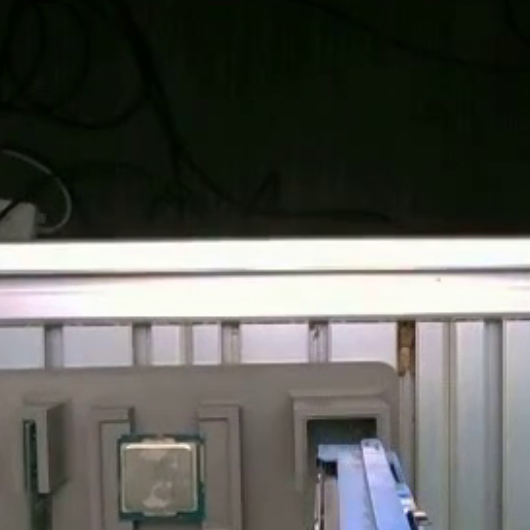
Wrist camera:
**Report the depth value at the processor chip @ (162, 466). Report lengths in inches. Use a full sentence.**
Seen from the camera, the processor chip @ (162, 466) lies at a depth of 12.9 inches.

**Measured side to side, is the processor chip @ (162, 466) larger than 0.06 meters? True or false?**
false

